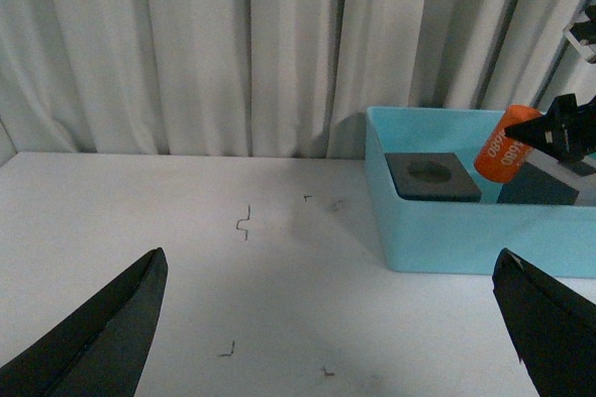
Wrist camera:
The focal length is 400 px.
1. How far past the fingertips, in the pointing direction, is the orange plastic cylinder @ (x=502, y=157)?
Approx. 315 mm.
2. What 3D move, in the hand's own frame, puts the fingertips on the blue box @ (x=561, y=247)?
Go 274 mm right, 206 mm down and 236 mm forward.
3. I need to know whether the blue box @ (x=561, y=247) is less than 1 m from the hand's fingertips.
Yes.
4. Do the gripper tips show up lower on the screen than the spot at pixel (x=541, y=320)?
No.
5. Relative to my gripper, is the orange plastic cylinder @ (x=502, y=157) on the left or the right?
Pretty sure it's right.
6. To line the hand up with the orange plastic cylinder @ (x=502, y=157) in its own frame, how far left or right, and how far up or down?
Move 233 mm right and 143 mm down.
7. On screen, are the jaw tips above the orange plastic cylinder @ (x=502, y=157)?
No.
